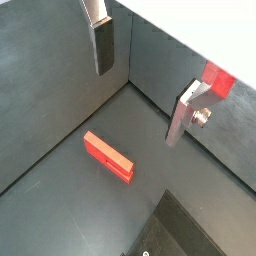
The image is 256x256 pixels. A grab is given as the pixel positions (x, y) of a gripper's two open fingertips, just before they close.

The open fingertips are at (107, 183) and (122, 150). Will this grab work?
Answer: Yes

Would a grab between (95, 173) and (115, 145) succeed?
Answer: Yes

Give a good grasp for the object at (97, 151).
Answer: [[109, 182], [110, 143]]

